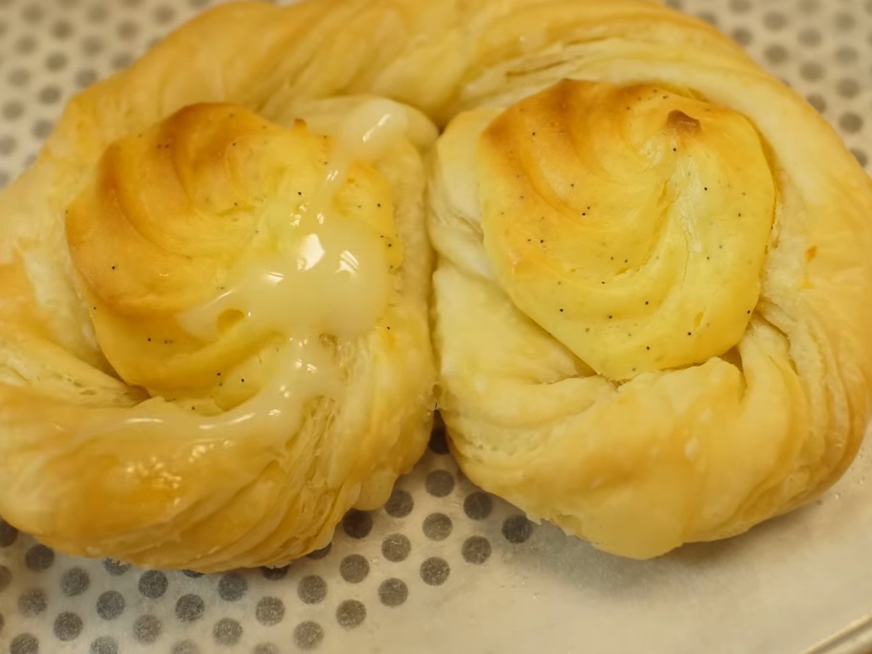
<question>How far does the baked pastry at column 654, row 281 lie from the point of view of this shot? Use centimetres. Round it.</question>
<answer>22</answer>
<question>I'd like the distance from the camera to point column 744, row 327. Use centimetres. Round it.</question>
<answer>22</answer>
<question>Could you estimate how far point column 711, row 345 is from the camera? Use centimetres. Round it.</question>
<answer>22</answer>
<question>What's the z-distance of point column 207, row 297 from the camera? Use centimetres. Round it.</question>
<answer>22</answer>
